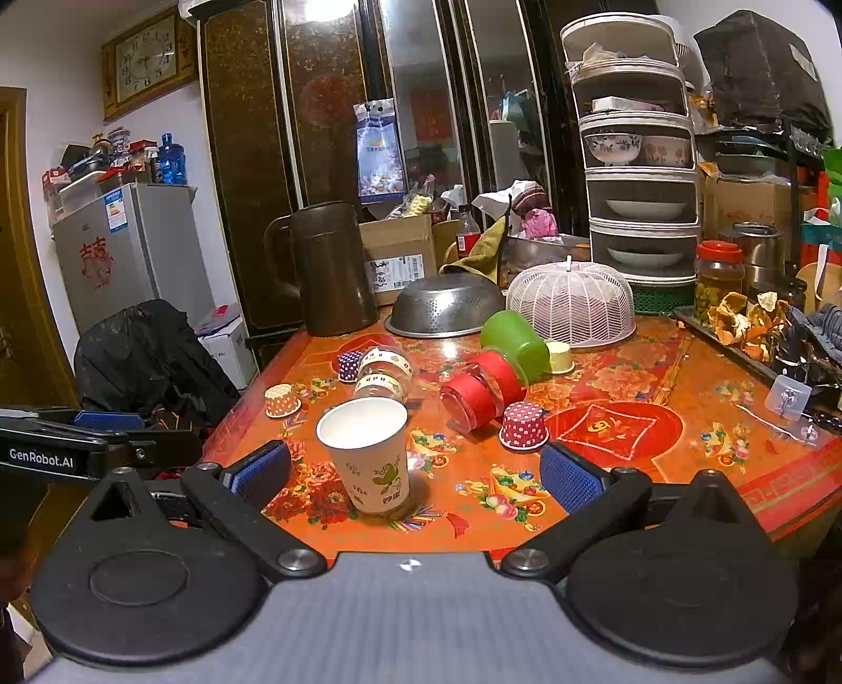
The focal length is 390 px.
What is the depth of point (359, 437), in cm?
27.9
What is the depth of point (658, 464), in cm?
29.2
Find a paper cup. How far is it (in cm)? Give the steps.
Location: (361, 433)
Endpoints: (330, 456), (406, 454)
Size in the image = √((406 − 330)² + (456 − 454)²) = 76 px
Real size ≈ 5.6 cm
Depth = focal length × real size ÷ size in the image = 390 × 5.6 ÷ 76 = 28.7 cm
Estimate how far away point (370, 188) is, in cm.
115.8
